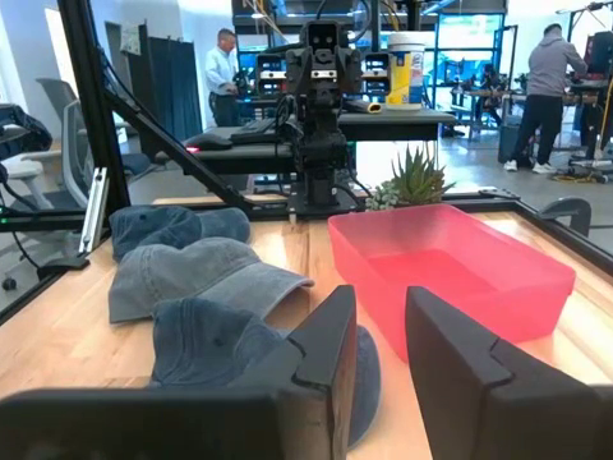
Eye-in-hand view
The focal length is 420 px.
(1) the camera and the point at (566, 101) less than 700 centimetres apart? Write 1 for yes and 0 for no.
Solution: 1
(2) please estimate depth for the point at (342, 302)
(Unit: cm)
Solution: Its depth is about 9.2 centimetres.
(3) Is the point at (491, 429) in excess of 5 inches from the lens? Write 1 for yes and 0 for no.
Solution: 0
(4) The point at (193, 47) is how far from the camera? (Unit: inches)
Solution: Close to 174.1 inches.
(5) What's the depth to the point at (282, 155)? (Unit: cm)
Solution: Somewhere near 105.4 centimetres.
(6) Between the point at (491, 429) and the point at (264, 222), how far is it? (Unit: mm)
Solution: I'd say 703 millimetres.
